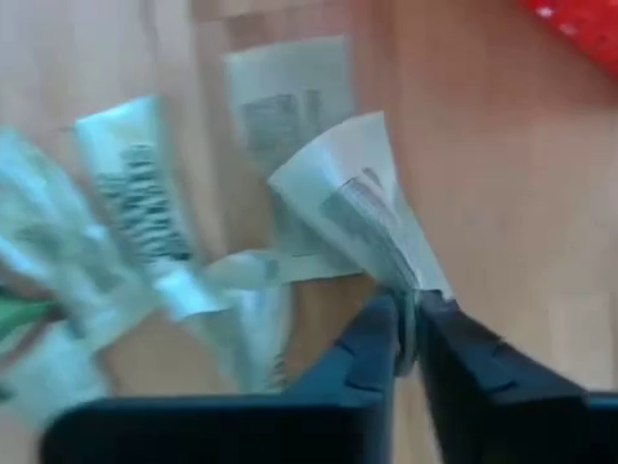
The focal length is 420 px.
Swinging the camera left or right would put the packet at (x=37, y=227) farther from the centre of view. Which is it? Format: JSON Answer: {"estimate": "right"}
Seen through the back of a slide of this image, which side holds the packet at (x=37, y=227), left or right? Format: JSON Answer: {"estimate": "right"}
